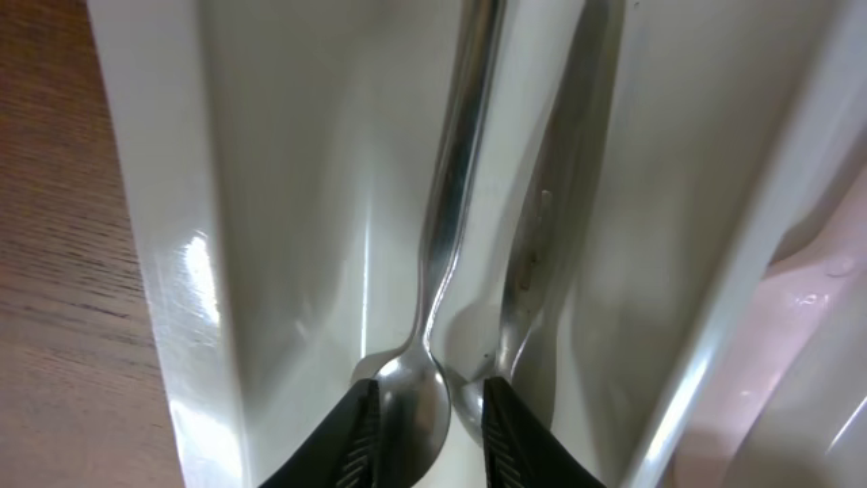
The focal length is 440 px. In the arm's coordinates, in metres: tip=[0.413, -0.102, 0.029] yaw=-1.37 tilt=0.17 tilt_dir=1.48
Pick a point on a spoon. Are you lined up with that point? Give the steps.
Spoon: pixel (537, 251)
Spot straight below the gripper: (450, 322)
Gap right in the picture ≈ 0.021 m
Gap up in the picture ≈ 0.023 m
Picture right, in the arm's axes = (cos(yaw), sin(yaw)) = (cos(-1.37), sin(-1.37)) = (0.199, -0.980)
Picture up, in the arm's axes = (-sin(yaw), cos(yaw)) = (0.980, 0.199)
Move = gap right × picture right + gap up × picture up = 0.021 × (0.199, -0.980) + 0.023 × (0.980, 0.199) = (0.027, -0.016) m
New position = tip + move = (0.413, -0.102) + (0.027, -0.016) = (0.440, -0.118) m
Length of the move = √(0.027² + (-0.016)²) = 0.031 m
Lined up (within 0.02 m)? 0.031 ≥ 0.02, so no
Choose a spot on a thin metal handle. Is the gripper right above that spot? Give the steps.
Thin metal handle: pixel (474, 61)
Spot straight below the gripper: (450, 322)
Gap right in the picture ≈ 0.004 m
Gap up in the picture ≈ 0.068 m
Picture right, in the arm's axes = (cos(yaw), sin(yaw)) = (cos(-1.37), sin(-1.37)) = (0.199, -0.980)
Picture up, in the arm's axes = (-sin(yaw), cos(yaw)) = (0.980, 0.199)
Move = gap right × picture right + gap up × picture up = 0.004 × (0.199, -0.980) + 0.068 × (0.980, 0.199) = (0.067, 0.010) m
New position = tip + move = (0.413, -0.102) + (0.067, 0.010) = (0.480, -0.092) m
Length of the move = √(0.067² + 0.010²) = 0.068 m
Lined up (within 0.02 m)? 0.068 ≥ 0.02, so no
